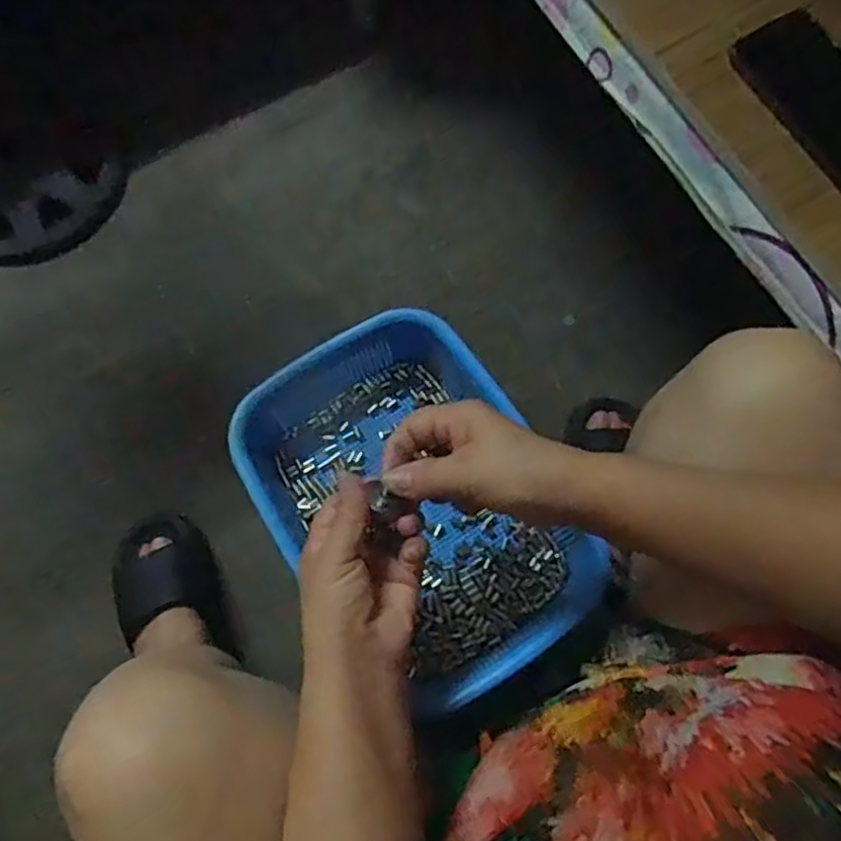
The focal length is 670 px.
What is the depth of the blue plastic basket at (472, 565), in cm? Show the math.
Edges: (313, 348), (525, 667)
Actual size ≈ 31.8 cm
Size in the image = √((525 − 313)² + (667 − 348)²) = 383 px
Distance from the camera = focal length × actual size ÷ size in the image = 670 × 31.8 ÷ 383 = 55.6 cm
